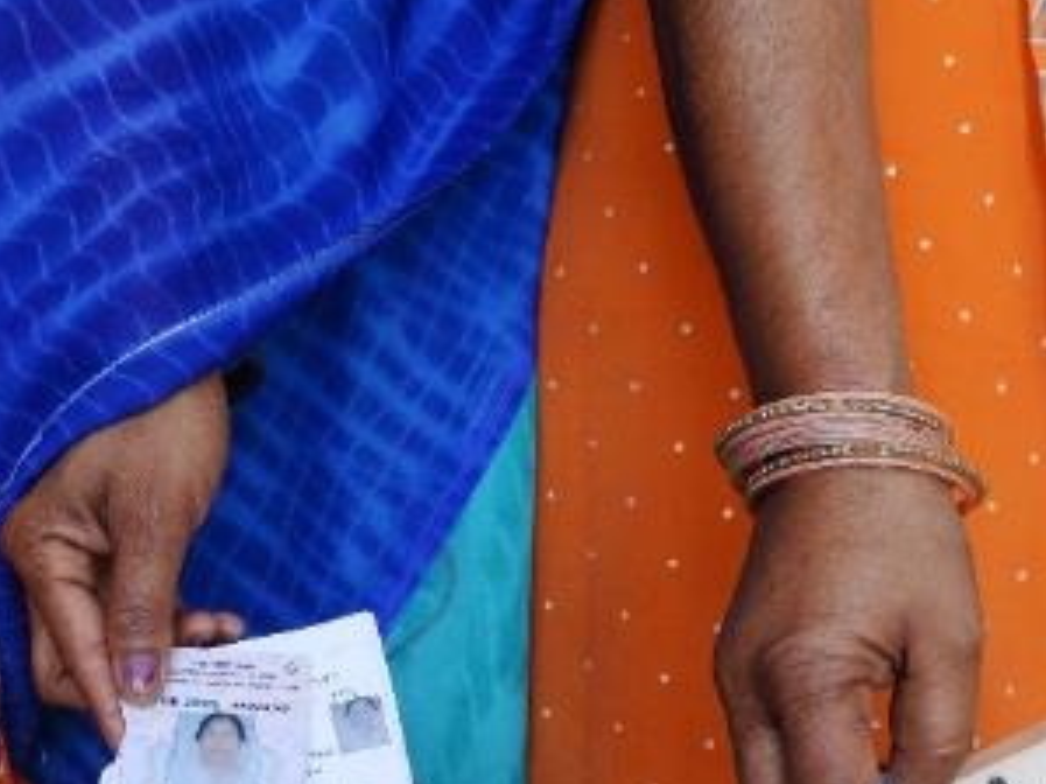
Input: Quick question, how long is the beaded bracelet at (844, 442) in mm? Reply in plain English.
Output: I'd put the beaded bracelet at (844, 442) at 66 millimeters.
